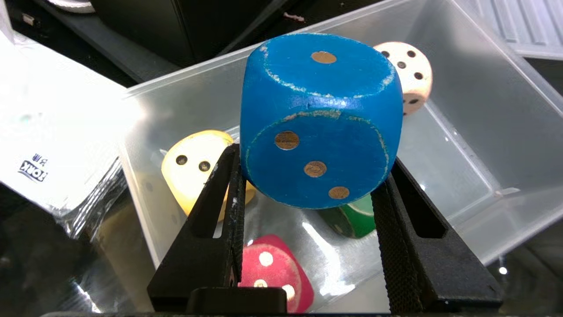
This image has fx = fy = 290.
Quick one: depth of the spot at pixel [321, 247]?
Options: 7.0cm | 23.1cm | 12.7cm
23.1cm
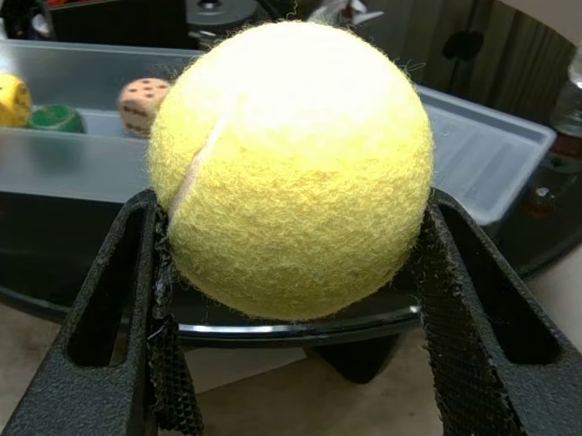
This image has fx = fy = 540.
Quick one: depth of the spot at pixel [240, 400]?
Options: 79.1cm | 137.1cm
79.1cm
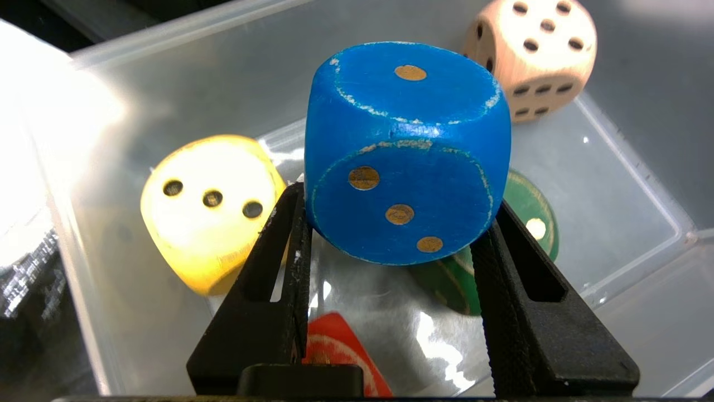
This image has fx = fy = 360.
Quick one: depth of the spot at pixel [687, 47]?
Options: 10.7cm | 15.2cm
15.2cm
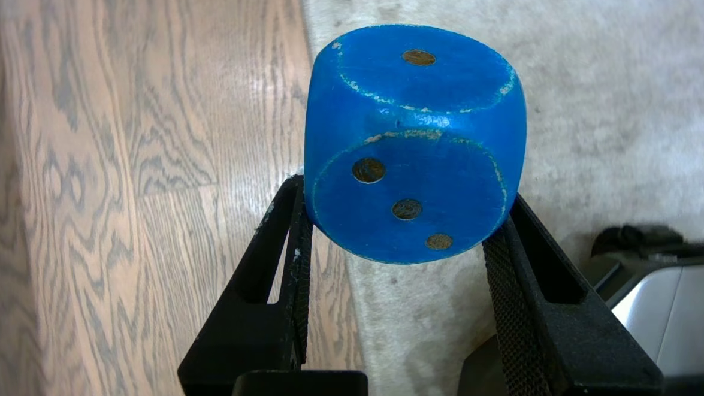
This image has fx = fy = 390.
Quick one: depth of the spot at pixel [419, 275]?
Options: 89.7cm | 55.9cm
55.9cm
